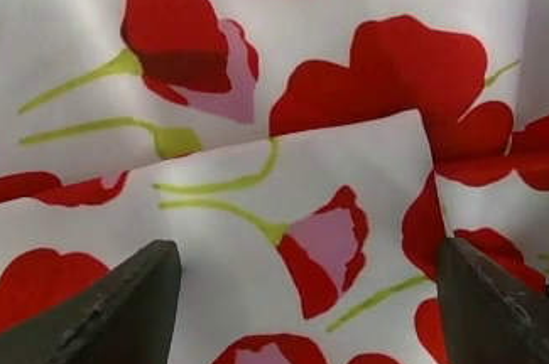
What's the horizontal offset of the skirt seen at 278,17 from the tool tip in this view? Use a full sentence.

I need to move sideways to line up with the skirt seen at 278,17, and the move is 0.006 meters left.

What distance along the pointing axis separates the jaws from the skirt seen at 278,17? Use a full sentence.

The axial distance from the jaws to the skirt seen at 278,17 is 0.039 meters.

